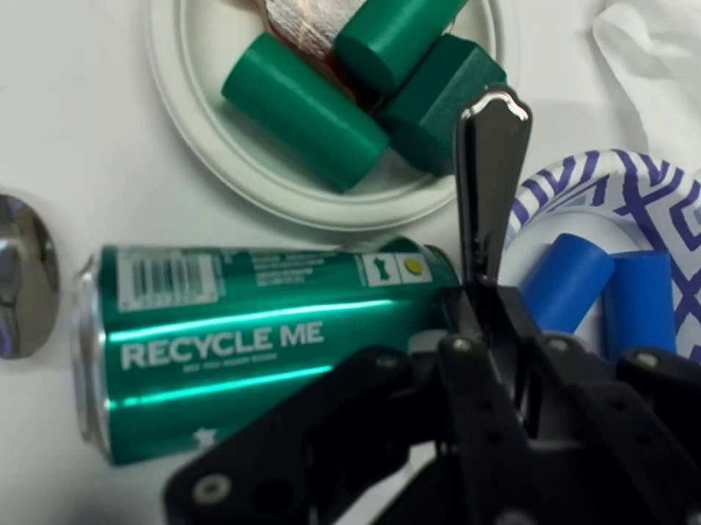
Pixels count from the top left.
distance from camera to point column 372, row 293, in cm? 15.6
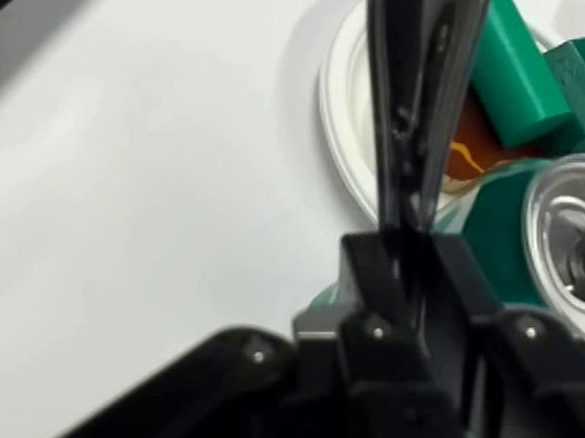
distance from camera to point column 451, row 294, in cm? 14.8
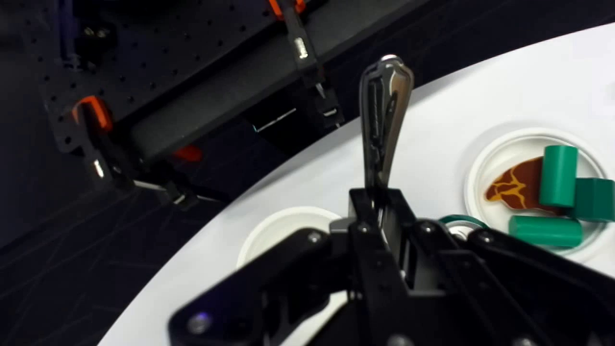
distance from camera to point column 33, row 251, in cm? 156.8
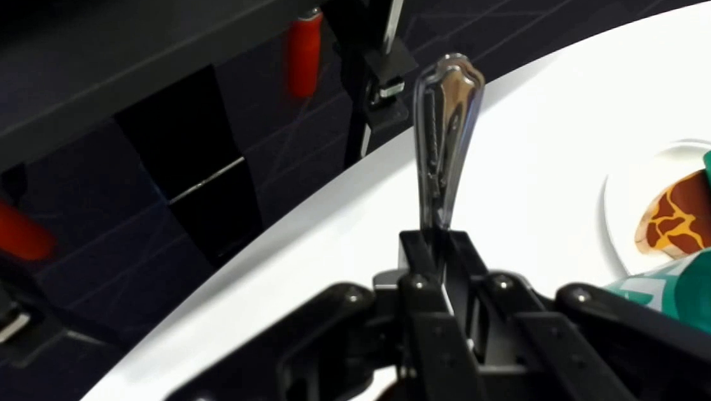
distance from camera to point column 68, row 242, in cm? 106.9
